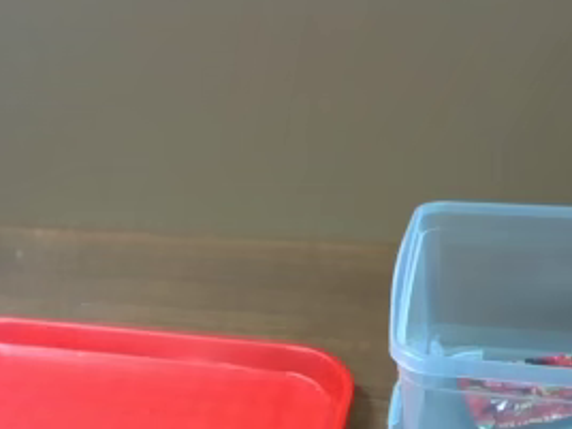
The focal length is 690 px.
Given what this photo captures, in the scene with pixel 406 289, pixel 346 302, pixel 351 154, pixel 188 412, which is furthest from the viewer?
pixel 351 154

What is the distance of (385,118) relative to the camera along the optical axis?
0.58 meters

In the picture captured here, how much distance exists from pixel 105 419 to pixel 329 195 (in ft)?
0.95

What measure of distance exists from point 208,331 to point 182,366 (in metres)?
0.05

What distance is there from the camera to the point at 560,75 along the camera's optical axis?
1.762 ft

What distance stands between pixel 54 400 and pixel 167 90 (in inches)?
11.49

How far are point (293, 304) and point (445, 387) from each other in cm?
26.7

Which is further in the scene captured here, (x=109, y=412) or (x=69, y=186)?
(x=69, y=186)

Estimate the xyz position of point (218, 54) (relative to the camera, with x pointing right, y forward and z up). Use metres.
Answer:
(-0.054, 0.597, 0.133)

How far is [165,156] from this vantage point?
645 millimetres

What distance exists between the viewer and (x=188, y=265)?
0.61 meters

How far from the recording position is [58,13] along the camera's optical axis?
61.8 cm

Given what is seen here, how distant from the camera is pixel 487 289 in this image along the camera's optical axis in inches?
17.62

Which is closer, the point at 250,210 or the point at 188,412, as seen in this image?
the point at 188,412

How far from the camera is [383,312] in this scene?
0.51 m

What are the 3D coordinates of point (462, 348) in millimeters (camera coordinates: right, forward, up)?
(119, 453, -91)

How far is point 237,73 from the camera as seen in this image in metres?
0.60

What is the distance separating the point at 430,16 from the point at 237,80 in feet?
0.55

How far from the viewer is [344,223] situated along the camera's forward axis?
62.9 centimetres

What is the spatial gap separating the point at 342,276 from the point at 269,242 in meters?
0.10

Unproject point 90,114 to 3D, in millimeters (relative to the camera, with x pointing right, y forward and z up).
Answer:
(-173, 646, 89)

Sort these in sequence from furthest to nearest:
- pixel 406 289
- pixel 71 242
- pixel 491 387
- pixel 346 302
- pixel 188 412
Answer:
pixel 71 242, pixel 346 302, pixel 188 412, pixel 406 289, pixel 491 387

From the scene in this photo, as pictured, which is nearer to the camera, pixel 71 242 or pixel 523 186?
pixel 523 186
